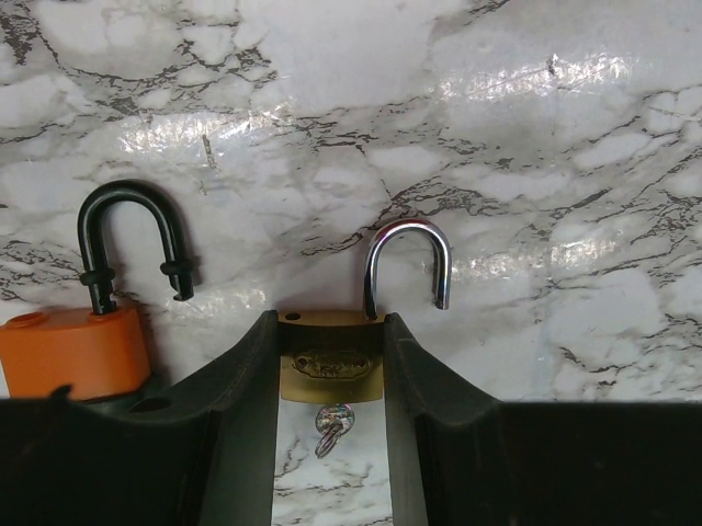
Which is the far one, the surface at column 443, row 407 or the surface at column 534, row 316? the surface at column 534, row 316
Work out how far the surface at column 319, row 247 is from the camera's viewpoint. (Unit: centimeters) 14.6 cm
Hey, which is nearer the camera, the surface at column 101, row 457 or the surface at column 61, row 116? the surface at column 101, row 457
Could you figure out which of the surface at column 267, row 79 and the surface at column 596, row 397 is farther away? the surface at column 596, row 397
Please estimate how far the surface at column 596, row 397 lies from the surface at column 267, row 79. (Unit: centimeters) 16.7 cm
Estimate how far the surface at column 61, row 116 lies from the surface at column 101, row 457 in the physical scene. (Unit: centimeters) 12.8 cm
